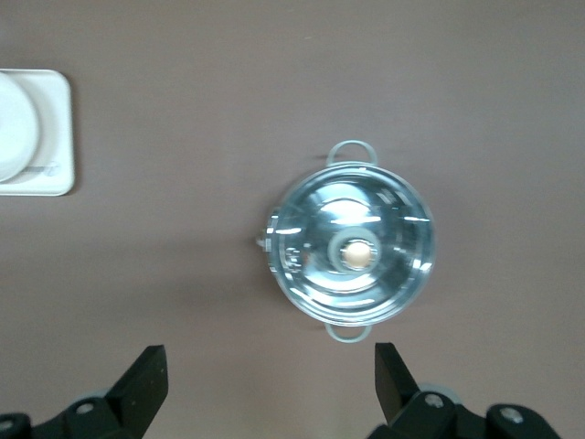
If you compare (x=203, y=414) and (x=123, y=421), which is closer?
(x=123, y=421)

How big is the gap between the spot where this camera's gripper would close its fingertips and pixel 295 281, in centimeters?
39.7

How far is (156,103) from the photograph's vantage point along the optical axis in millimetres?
624

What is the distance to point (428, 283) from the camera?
2.160 feet

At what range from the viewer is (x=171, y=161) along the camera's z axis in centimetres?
63.6

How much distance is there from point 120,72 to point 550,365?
3.174 feet

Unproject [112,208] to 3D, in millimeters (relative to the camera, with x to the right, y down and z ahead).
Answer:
(-335, -24, 647)

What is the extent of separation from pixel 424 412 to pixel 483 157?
0.634 meters

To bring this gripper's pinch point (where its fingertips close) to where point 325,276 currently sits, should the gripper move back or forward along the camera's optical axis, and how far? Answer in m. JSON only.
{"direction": "forward", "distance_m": 0.439}

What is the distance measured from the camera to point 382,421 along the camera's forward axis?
2.268ft

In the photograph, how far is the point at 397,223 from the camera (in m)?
0.577

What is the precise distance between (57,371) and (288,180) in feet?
1.921

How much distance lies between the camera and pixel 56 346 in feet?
2.229

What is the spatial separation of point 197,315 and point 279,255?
237mm

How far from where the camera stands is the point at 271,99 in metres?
0.622

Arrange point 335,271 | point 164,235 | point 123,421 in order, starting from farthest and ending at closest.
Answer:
1. point 164,235
2. point 335,271
3. point 123,421

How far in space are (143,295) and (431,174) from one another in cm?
58.0

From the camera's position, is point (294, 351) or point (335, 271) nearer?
point (335, 271)

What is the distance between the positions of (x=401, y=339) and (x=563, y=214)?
1.230 ft

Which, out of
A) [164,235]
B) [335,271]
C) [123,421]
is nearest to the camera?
[123,421]

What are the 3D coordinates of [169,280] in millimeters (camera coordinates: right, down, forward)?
(-235, 111, 662)

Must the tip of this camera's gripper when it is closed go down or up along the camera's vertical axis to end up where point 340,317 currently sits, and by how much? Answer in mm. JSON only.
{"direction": "down", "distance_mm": 89}

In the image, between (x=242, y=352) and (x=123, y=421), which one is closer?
(x=123, y=421)

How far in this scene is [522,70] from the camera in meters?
0.612

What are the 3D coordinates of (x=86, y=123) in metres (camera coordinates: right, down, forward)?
(-0.374, -0.176, 0.629)

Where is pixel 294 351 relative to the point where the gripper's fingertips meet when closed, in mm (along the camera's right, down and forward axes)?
(11, 191, 513)

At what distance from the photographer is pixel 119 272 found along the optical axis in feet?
2.171
